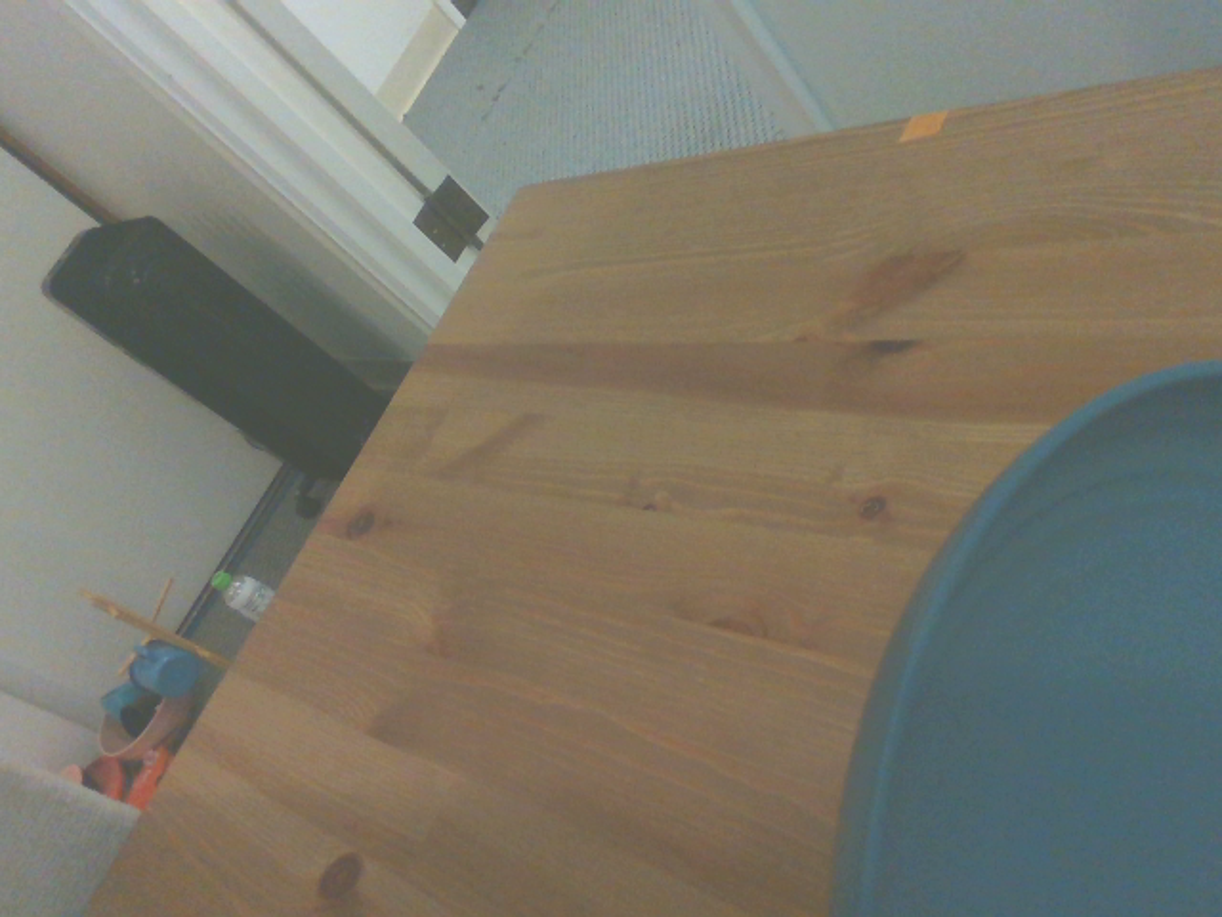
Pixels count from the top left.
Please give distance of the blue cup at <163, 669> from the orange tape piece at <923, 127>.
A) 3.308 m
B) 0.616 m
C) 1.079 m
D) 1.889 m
D) 1.889 m
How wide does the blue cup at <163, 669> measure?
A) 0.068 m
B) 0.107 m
B) 0.107 m
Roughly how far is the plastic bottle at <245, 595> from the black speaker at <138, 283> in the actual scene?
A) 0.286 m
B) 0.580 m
B) 0.580 m
